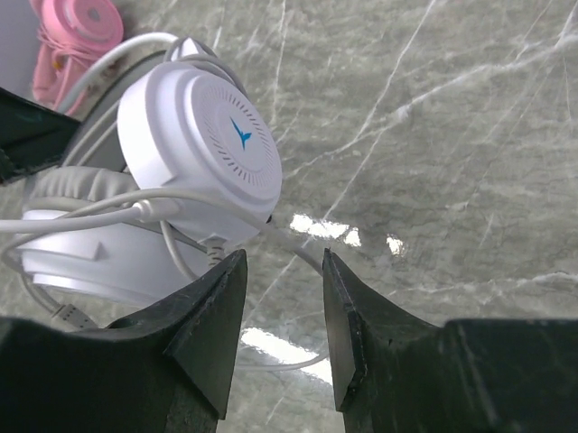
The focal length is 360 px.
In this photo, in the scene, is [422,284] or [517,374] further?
[422,284]

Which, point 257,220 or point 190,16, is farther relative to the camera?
point 190,16

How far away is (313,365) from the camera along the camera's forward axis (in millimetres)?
318

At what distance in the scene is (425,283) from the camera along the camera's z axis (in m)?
0.291

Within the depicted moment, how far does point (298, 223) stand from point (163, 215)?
21.5 cm

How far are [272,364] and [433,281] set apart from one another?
16.6 centimetres

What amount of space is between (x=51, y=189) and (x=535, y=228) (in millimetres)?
311

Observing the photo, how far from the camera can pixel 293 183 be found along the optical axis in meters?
0.370

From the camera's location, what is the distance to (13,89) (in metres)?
0.683

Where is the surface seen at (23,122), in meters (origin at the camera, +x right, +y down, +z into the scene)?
(-0.205, -0.070, 0.265)

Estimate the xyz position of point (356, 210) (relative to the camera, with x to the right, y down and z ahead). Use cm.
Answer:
(5.6, -0.4, 33.2)

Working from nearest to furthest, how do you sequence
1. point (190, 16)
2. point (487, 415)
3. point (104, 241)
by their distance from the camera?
point (487, 415) → point (104, 241) → point (190, 16)

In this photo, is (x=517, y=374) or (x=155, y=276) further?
(x=155, y=276)

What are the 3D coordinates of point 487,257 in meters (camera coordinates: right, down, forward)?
(0.150, 0.034, 0.275)

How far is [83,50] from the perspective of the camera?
0.513 meters

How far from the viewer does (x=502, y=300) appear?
10.40 inches

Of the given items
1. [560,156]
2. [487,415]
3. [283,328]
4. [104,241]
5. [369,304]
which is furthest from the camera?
[283,328]

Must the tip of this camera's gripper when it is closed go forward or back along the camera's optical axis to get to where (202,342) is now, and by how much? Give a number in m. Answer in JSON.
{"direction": "back", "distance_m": 0.066}

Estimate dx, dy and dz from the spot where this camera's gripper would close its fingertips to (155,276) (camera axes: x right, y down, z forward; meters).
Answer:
(-0.058, 0.009, 0.010)

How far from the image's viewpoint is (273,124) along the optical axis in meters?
0.399

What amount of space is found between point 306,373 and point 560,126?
0.292 meters

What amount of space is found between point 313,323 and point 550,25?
0.325 m

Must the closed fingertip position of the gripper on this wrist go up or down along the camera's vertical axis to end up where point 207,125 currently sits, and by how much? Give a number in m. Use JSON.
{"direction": "up", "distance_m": 0.059}

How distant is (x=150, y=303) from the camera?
16.3 cm

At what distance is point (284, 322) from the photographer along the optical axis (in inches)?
13.34

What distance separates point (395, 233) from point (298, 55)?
0.235 metres

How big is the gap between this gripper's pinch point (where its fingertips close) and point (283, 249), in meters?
0.209
